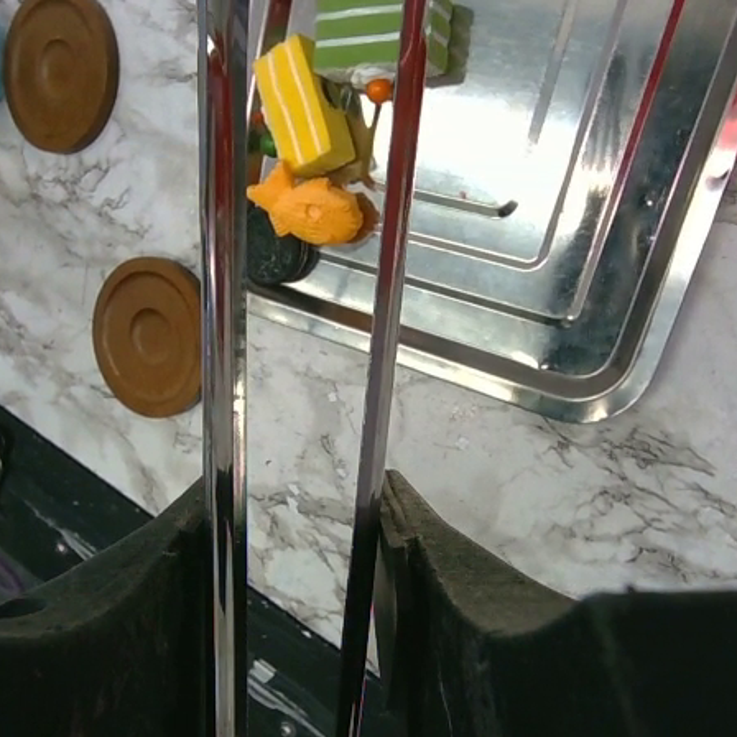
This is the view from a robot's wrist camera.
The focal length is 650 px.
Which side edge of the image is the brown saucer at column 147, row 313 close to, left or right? left
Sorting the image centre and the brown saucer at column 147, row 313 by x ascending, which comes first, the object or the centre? the object
